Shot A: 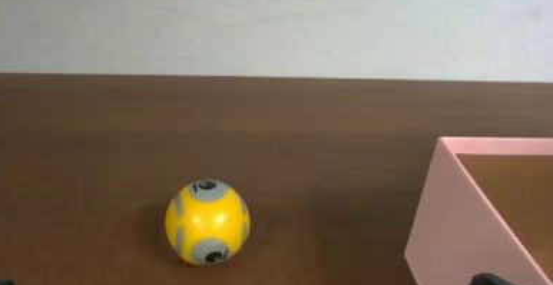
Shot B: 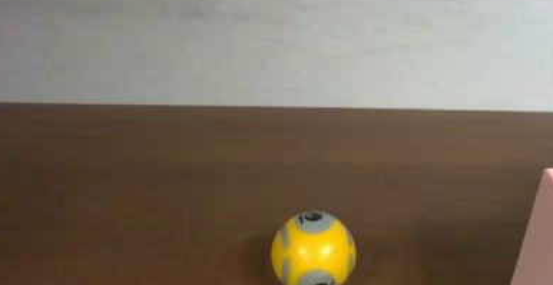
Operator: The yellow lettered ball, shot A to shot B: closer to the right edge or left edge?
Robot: right edge
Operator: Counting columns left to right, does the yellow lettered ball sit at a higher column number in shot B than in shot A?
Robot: yes
